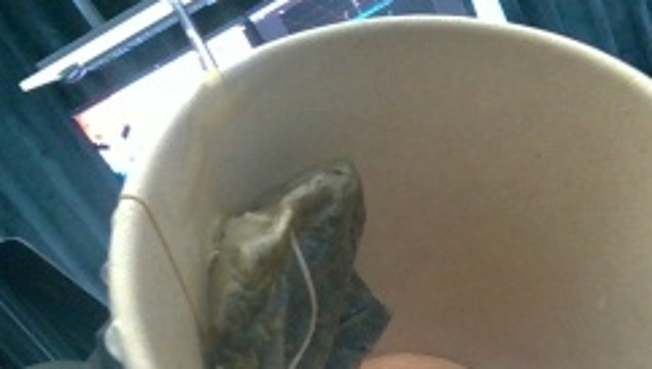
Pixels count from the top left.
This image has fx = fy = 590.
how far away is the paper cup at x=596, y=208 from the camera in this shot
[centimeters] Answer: 9.6 centimeters.
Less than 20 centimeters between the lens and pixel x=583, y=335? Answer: Yep.
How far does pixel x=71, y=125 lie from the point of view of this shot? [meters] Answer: 2.079 meters.
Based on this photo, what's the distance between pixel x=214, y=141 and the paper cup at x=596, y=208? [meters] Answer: 0.064 meters.
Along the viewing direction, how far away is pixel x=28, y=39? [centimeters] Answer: 197.9 centimeters.
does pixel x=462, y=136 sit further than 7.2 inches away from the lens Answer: Nope.
